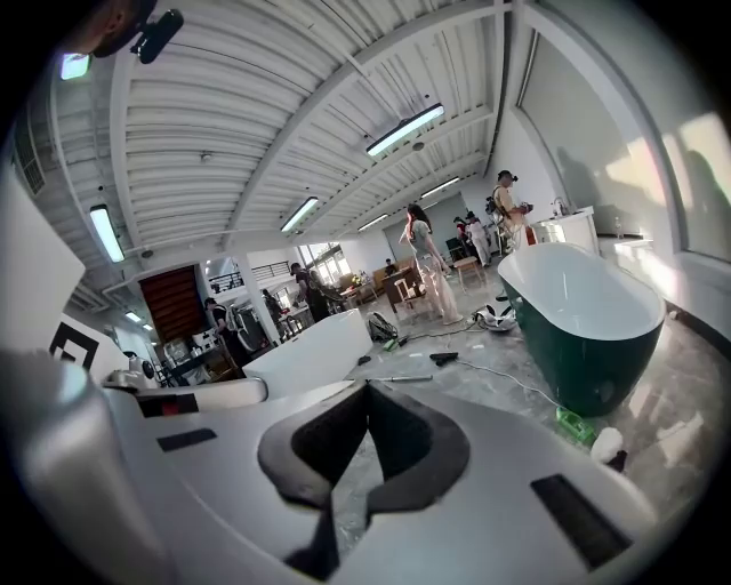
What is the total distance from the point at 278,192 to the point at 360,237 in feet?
9.919

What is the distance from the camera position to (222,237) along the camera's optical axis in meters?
2.934

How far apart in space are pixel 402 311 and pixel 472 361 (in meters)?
2.265

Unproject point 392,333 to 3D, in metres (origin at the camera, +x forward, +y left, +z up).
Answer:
(2.400, -0.355, -0.548)

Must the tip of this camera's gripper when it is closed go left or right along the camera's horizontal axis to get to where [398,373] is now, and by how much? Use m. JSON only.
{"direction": "right", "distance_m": 0.299}

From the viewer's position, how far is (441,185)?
13.637ft

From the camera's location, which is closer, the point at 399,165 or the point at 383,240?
the point at 399,165

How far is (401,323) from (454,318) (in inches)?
37.35

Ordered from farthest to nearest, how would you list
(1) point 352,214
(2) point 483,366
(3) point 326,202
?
(1) point 352,214
(3) point 326,202
(2) point 483,366

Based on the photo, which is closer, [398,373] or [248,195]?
[398,373]

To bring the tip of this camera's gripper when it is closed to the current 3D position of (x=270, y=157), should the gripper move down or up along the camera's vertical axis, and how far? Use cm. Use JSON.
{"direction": "up", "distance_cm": 172.1}

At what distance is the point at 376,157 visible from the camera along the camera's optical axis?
2.682 metres

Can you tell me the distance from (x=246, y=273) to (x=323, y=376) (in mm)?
3322

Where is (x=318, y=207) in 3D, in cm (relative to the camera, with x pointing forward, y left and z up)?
(377.8, 116.7, 207.0)

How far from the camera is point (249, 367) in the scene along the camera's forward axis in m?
1.512

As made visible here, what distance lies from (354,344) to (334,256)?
11.654 feet

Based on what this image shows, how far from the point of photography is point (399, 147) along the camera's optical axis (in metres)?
2.547

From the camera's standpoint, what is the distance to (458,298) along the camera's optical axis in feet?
9.133

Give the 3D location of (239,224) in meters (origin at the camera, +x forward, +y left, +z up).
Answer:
(2.607, 2.330, 1.274)

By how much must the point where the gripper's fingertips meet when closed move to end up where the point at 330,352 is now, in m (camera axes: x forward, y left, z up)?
(1.695, 0.389, -0.577)

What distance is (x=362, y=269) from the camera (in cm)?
528.6

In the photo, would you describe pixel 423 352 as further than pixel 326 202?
No

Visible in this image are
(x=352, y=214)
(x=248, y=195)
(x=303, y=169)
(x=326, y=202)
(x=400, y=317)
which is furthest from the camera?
(x=352, y=214)

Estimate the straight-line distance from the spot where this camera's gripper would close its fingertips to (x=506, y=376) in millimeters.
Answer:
1331

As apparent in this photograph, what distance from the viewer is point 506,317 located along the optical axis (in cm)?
126.8

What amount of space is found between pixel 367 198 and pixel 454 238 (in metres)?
2.887

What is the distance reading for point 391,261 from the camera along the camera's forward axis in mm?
5313
